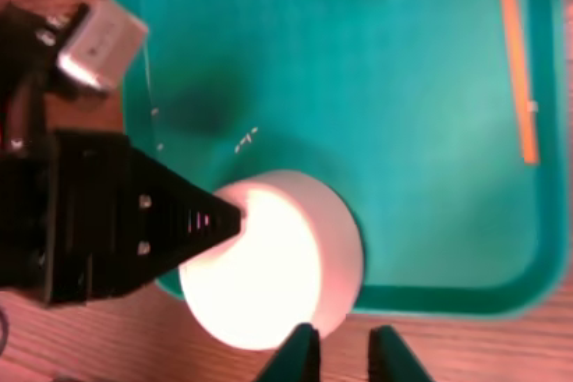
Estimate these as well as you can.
how far to the bowl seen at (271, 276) from the fingertips
(in millimeters)
roughly 169 millimetres

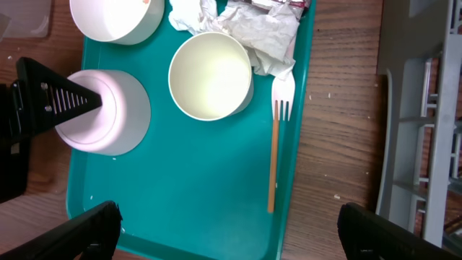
how far to the teal tray seen at (187, 188) from the fingertips
(in millimeters)
roughly 215 millimetres

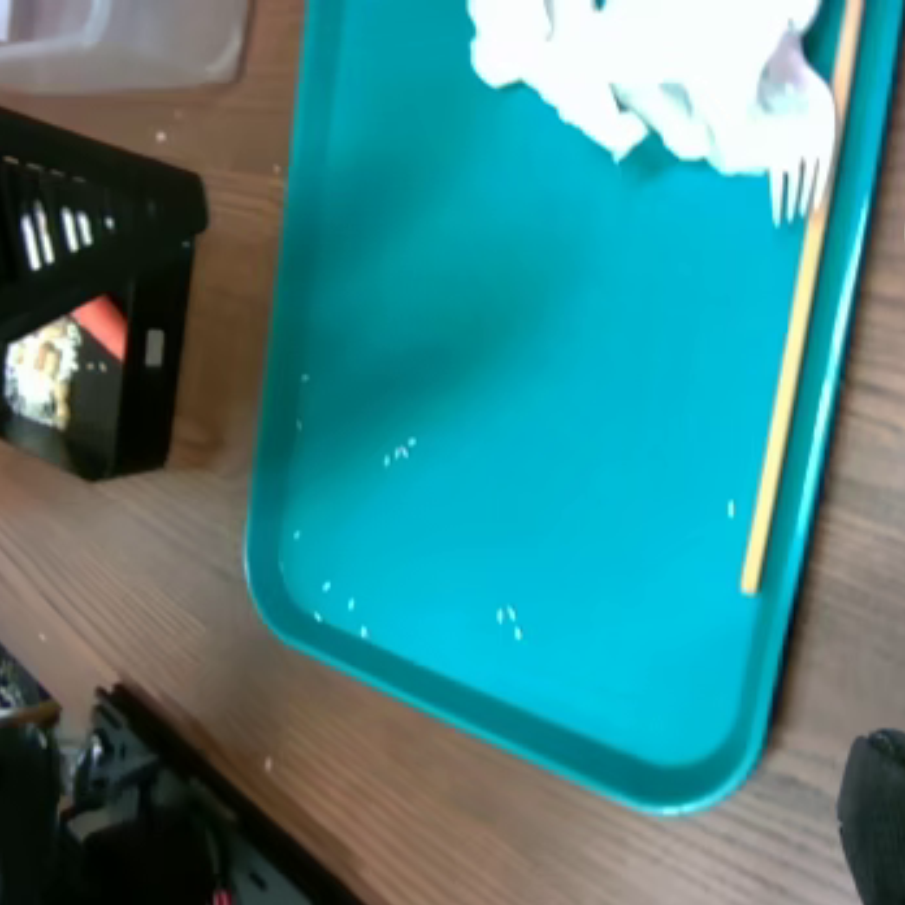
how far to the fork seen at (804, 136) from the fingertips
(in millimeters)
roughly 274 millimetres

